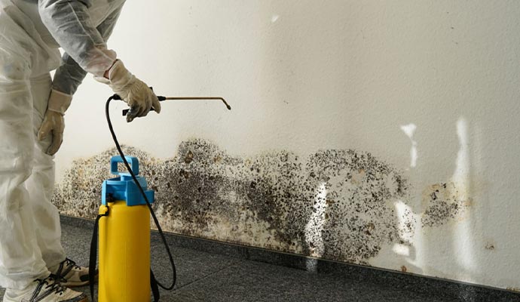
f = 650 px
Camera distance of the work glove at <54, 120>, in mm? About 2448 mm
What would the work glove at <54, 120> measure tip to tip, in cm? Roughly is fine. About 24 cm
